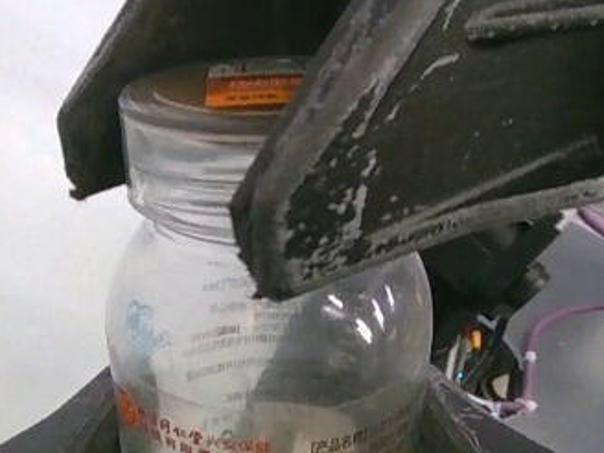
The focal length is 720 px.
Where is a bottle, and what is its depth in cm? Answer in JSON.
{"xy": [269, 418], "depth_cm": 9.8}
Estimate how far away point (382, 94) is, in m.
0.076
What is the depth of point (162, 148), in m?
0.090
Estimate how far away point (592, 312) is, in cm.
65.5
